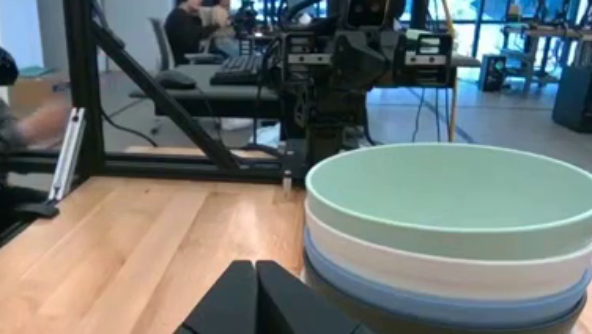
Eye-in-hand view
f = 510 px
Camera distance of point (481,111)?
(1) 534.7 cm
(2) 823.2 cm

1

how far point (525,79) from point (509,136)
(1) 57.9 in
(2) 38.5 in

1

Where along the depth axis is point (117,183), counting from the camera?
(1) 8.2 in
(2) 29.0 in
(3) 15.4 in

2

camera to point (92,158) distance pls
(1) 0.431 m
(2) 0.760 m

2

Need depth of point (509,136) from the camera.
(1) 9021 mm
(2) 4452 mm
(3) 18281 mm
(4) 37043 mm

2

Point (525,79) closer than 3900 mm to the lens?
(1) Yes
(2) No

2

